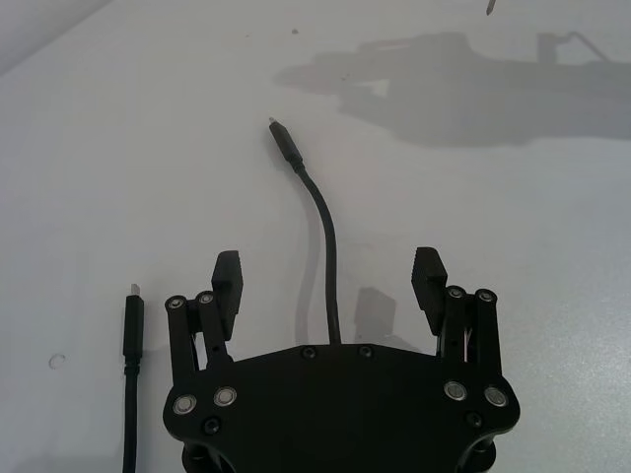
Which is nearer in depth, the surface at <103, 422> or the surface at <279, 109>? the surface at <103, 422>
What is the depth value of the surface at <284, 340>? 16.2 centimetres
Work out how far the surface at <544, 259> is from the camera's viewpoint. 18.2 centimetres
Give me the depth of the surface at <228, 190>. 20.8 centimetres
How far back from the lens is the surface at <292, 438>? 8.6 centimetres
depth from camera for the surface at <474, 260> 18.2 centimetres
